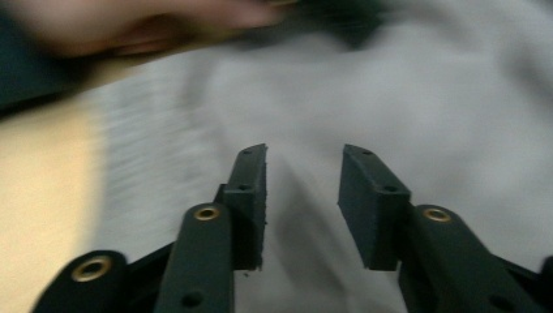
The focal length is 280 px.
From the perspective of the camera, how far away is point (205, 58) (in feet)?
0.59

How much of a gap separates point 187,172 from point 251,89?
6.3 cm

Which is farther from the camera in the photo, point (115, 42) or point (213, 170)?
point (115, 42)

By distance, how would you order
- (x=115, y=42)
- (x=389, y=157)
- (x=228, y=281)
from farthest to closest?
1. (x=115, y=42)
2. (x=389, y=157)
3. (x=228, y=281)

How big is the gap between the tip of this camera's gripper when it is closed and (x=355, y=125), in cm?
6.4

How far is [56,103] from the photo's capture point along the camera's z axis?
0.582ft

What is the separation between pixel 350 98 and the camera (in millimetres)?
166

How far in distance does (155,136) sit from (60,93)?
0.256 feet

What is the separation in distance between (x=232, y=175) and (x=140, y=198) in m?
0.09

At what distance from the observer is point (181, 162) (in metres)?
0.15

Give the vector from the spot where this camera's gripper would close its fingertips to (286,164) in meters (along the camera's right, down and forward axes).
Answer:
(-0.003, -0.004, 0.041)

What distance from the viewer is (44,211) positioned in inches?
5.75

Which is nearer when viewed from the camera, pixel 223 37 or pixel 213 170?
pixel 213 170

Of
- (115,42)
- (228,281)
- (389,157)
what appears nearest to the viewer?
(228,281)

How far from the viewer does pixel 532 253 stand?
0.12 meters

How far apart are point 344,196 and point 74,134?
16.0 centimetres

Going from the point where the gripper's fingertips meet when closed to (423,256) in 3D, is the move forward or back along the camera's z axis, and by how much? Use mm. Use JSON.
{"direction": "back", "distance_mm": 51}

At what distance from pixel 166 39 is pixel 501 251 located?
0.710 ft

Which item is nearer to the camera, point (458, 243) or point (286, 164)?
point (458, 243)

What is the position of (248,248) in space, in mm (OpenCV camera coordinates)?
(-7, 25, 78)

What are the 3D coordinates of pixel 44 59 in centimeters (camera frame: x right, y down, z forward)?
(-14.0, -5.9, 17.0)

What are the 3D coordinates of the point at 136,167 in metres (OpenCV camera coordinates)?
(-0.076, 0.006, 0.154)

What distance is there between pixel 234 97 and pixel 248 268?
0.12 metres

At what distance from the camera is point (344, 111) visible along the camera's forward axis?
0.16 metres

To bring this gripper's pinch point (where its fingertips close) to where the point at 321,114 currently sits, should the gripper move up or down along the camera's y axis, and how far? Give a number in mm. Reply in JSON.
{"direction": "up", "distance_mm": 33}

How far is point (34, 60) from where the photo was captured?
0.550 feet

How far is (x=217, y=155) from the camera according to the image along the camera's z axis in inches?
6.14
